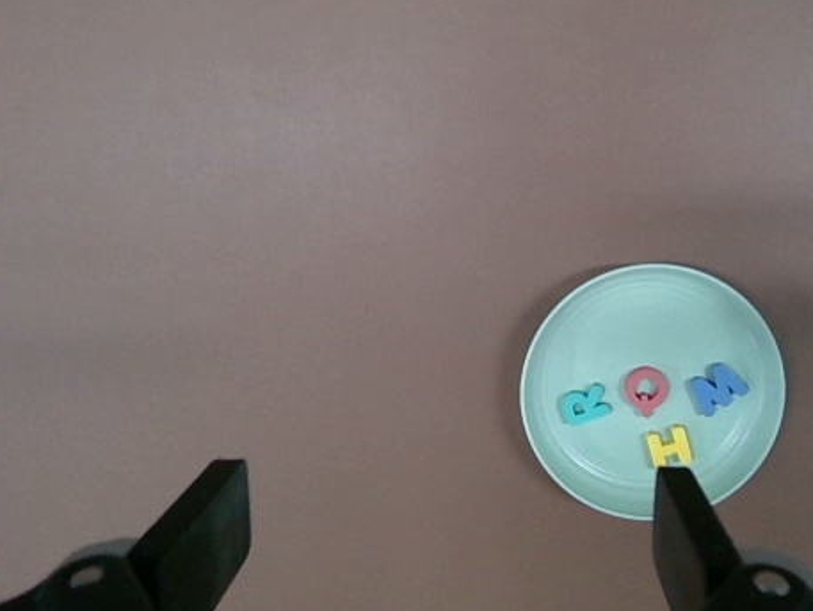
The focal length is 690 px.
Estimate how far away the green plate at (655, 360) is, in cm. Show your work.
Actual size ≈ 19.8 cm
Opposite edges: (523, 421), (779, 358)
Size in pixels = √((779 - 523)² + (421 - 358)²) = 264 px
Depth = focal length × actual size / size in pixels = 690 × 19.8 / 264 = 51.8 cm
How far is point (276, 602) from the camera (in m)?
0.572
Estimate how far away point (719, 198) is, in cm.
52.7
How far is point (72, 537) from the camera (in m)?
0.571
